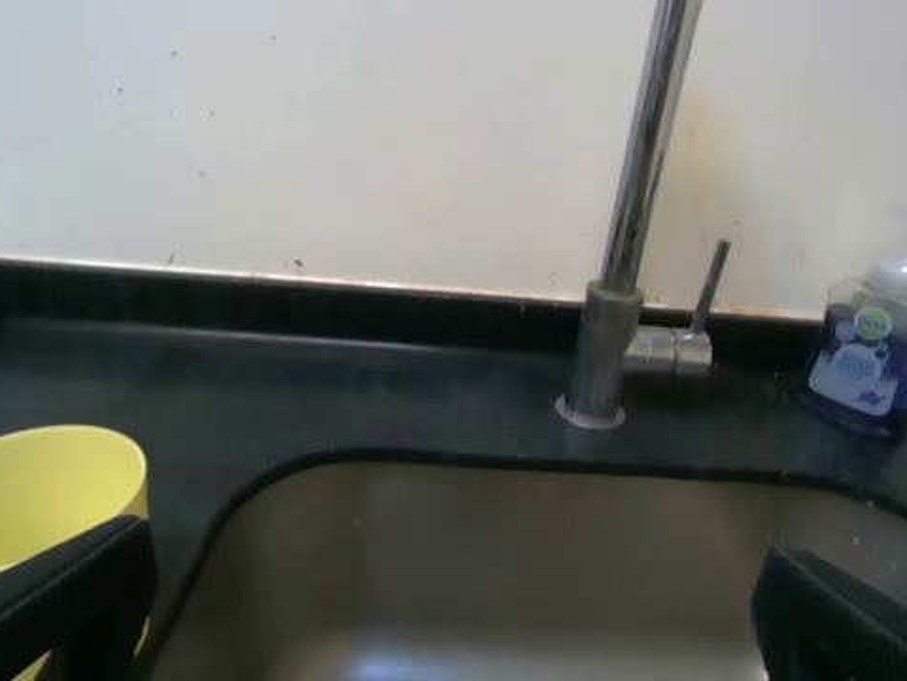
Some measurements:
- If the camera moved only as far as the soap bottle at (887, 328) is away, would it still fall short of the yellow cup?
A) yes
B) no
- B) no
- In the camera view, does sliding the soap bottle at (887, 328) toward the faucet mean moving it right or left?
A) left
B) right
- A) left
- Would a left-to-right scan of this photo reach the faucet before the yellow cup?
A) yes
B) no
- B) no
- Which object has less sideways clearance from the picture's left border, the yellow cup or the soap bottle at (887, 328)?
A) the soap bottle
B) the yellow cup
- B) the yellow cup
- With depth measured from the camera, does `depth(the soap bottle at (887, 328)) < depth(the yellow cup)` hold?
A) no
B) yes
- A) no
